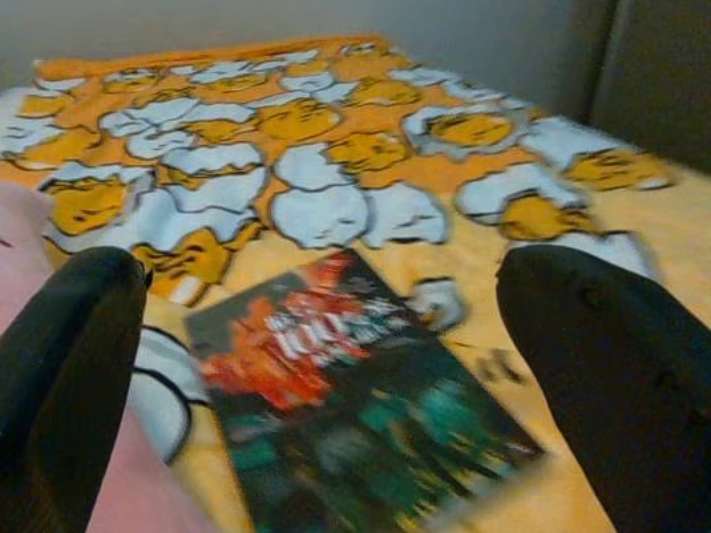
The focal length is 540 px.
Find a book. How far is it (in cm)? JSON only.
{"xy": [360, 432], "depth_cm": 28.6}
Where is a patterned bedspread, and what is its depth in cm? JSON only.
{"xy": [227, 165], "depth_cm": 67.6}
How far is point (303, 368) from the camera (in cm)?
32.9
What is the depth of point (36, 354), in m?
0.06
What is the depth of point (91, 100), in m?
0.94
